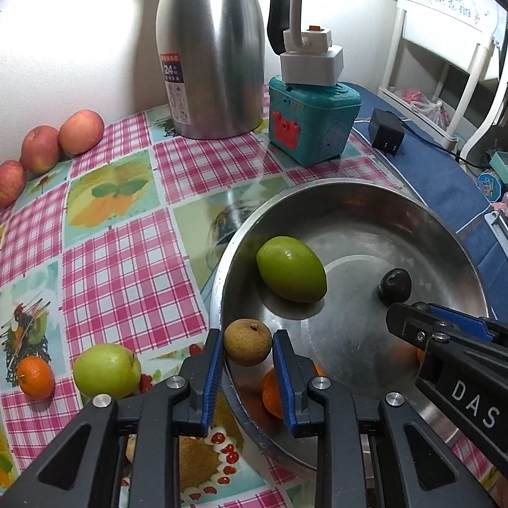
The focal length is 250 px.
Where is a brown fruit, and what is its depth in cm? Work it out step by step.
Position in the image: (247, 342)
Opposite edges: (247, 318), (247, 366)
Span in pixels = 366 - 318 = 48 px
True span ≈ 2.4 cm
Depth = focal length × true span / span in pixels = 250 × 2.4 / 48 = 12.5 cm
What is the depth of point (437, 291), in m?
0.174
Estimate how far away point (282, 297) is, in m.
0.179
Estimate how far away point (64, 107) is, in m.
0.247
